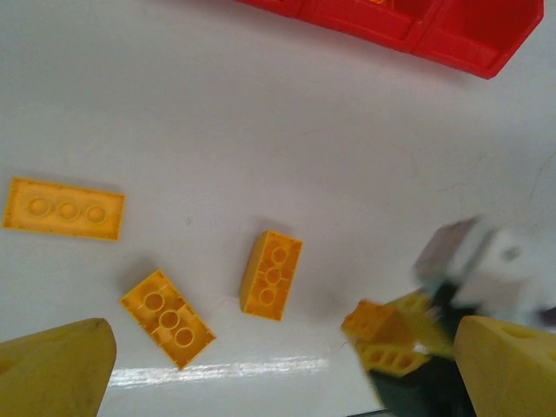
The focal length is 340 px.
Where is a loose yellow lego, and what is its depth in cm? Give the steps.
Pixel: (271, 274)
Opposite edges: (257, 316), (280, 233)
Size in the image = sqrt((280 - 257)**2 + (316 - 233)**2) = 86 px
True size ~ 6.3 cm
Depth = focal length * true size / size in the image = 340 * 6.3 / 86 = 24.9 cm
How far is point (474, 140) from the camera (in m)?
0.393
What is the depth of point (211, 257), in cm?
26.0
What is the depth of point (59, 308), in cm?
21.7
